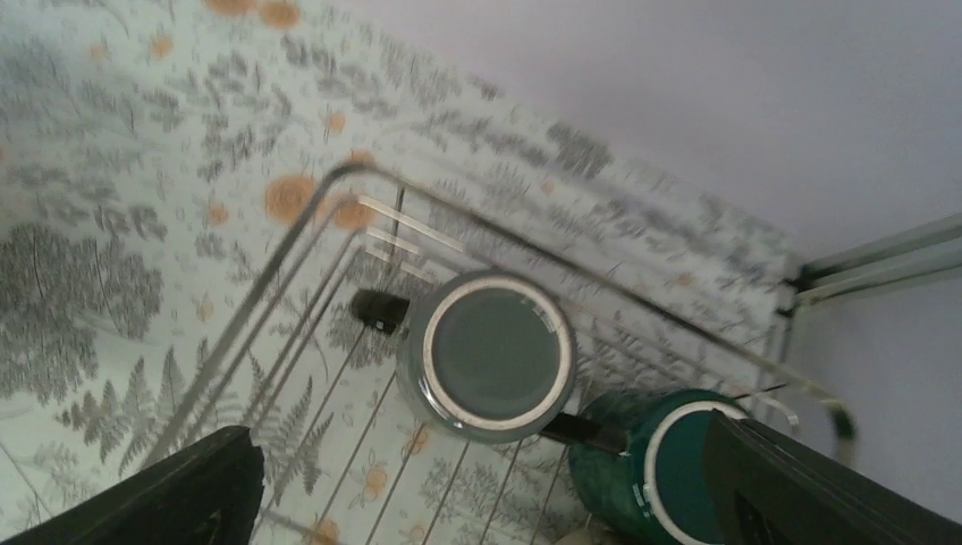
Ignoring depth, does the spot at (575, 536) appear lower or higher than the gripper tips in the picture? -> The spot at (575, 536) is lower in the picture.
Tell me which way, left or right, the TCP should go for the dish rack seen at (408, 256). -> That's left.
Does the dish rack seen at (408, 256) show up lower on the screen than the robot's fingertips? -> No.
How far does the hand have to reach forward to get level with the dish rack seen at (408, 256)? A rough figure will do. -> That'd be 10 in.
